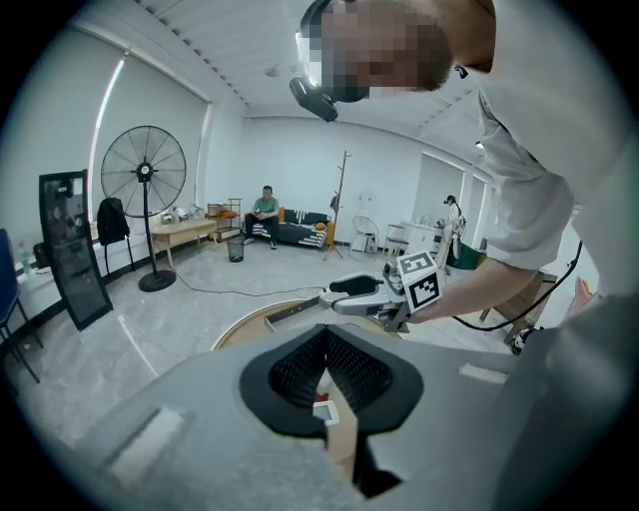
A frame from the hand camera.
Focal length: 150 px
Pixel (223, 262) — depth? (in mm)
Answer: 1787mm.
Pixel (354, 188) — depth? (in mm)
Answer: 3080mm.
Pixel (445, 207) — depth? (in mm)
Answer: 3146mm.
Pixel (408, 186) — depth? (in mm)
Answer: 3018mm.
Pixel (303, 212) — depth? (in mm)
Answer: 3287mm.
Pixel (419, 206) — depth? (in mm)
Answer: 3158mm.
